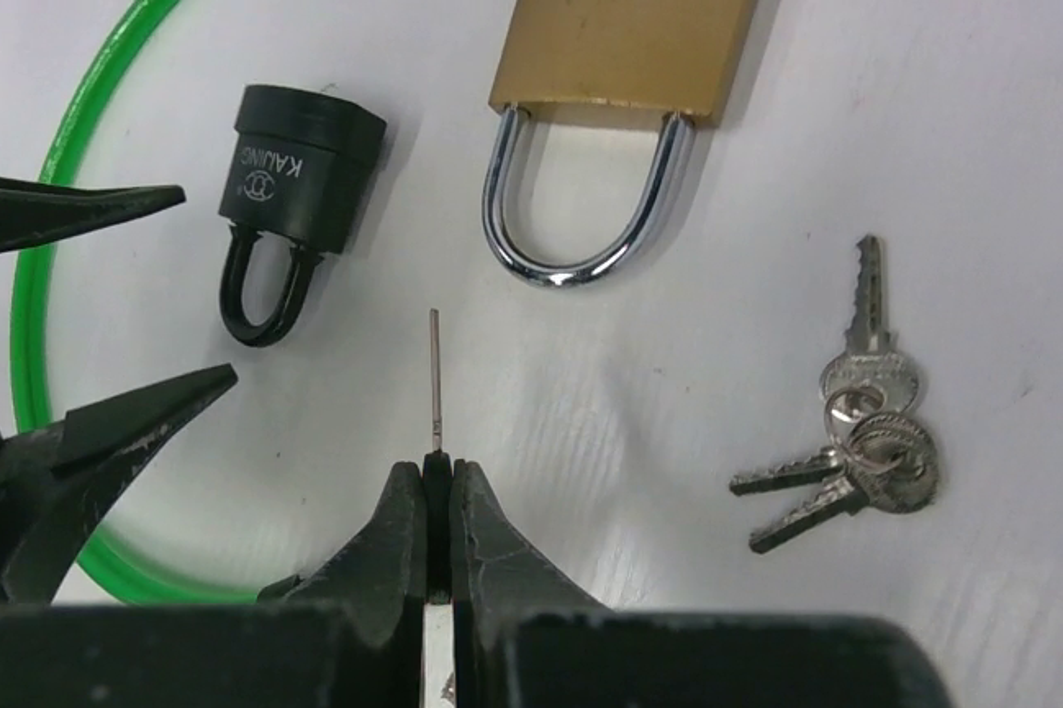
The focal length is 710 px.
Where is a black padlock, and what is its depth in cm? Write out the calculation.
Location: (307, 154)
Endpoints: (248, 345), (320, 94)
Size in pixels = √((320 - 248)² + (345 - 94)²) = 261 px
Physical size ≈ 8.8 cm
Distance = focal length · physical size / size in pixels = 710 · 8.8 / 261 = 23.9 cm
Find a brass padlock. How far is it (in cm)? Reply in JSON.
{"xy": [615, 64], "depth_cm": 18.8}
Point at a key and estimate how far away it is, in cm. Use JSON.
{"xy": [875, 372], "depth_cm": 15.9}
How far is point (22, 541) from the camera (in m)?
0.174
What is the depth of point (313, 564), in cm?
24.0
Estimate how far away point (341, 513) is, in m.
0.237
